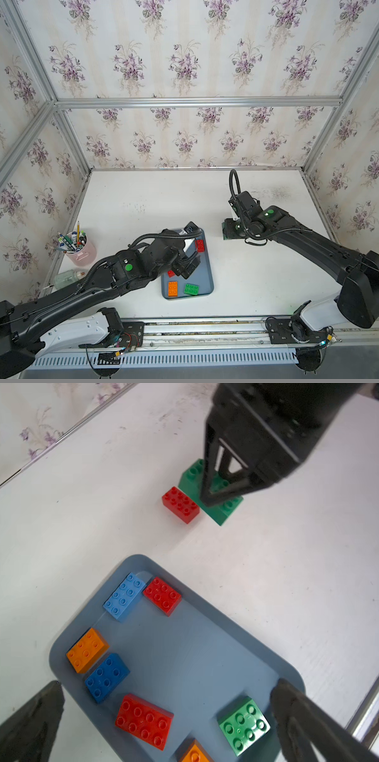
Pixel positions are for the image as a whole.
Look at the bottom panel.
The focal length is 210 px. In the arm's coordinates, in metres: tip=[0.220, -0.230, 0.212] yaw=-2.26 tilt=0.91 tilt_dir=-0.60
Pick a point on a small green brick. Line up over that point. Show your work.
Small green brick: at (244, 725)
Where the gripper would land: (187, 680)
Error right in the picture ~ 0.062 m
Error up in the picture ~ -0.042 m
Picture right, in the arm's axes = (cos(yaw), sin(yaw)) = (cos(-2.26), sin(-2.26)) = (-0.636, -0.772)
Picture up, in the arm's axes = (-sin(yaw), cos(yaw)) = (0.772, -0.636)
Move = error right * picture right + error up * picture up = 0.062 * (-0.636, -0.772) + (-0.042) * (0.772, -0.636) = (-0.072, -0.021) m
Target = tip + move = (0.220, -0.230) + (-0.072, -0.021) = (0.148, -0.251) m
Length of the move = sqrt((-0.072)**2 + (-0.021)**2) = 0.075 m
Already lined up (within 0.02 m)? 0.075 >= 0.02, so no
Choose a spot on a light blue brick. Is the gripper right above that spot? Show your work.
Light blue brick: at (124, 596)
Where the gripper would land: (187, 680)
Error right in the picture ~ -0.089 m
Error up in the picture ~ 0.107 m
Picture right, in the arm's axes = (cos(yaw), sin(yaw)) = (cos(-2.26), sin(-2.26)) = (-0.636, -0.772)
Picture up, in the arm's axes = (-sin(yaw), cos(yaw)) = (0.772, -0.636)
Move = error right * picture right + error up * picture up = -0.089 * (-0.636, -0.772) + 0.107 * (0.772, -0.636) = (0.139, 0.001) m
Target = tip + move = (0.220, -0.230) + (0.139, 0.001) = (0.359, -0.229) m
Length of the move = sqrt(0.139**2 + 0.001**2) = 0.139 m
Lined up (within 0.02 m)? 0.139 >= 0.02, so no
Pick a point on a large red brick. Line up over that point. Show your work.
Large red brick: at (144, 720)
Where the gripper would land: (187, 680)
Error right in the picture ~ -0.052 m
Error up in the picture ~ -0.040 m
Picture right, in the arm's axes = (cos(yaw), sin(yaw)) = (cos(-2.26), sin(-2.26)) = (-0.636, -0.772)
Picture up, in the arm's axes = (-sin(yaw), cos(yaw)) = (0.772, -0.636)
Move = error right * picture right + error up * picture up = -0.052 * (-0.636, -0.772) + (-0.040) * (0.772, -0.636) = (0.002, 0.066) m
Target = tip + move = (0.220, -0.230) + (0.002, 0.066) = (0.222, -0.164) m
Length of the move = sqrt(0.002**2 + 0.066**2) = 0.066 m
Already lined up (within 0.02 m)? 0.066 >= 0.02, so no
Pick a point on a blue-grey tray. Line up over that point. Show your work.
Blue-grey tray: at (198, 645)
Where the gripper would land: (187, 680)
Error right in the picture ~ 0.017 m
Error up in the picture ~ 0.041 m
Picture right, in the arm's axes = (cos(yaw), sin(yaw)) = (cos(-2.26), sin(-2.26)) = (-0.636, -0.772)
Picture up, in the arm's axes = (-sin(yaw), cos(yaw)) = (0.772, -0.636)
Move = error right * picture right + error up * picture up = 0.017 * (-0.636, -0.772) + 0.041 * (0.772, -0.636) = (0.021, -0.039) m
Target = tip + move = (0.220, -0.230) + (0.021, -0.039) = (0.241, -0.269) m
Length of the move = sqrt(0.021**2 + (-0.039)**2) = 0.044 m
Already lined up (within 0.02 m)? 0.044 >= 0.02, so no
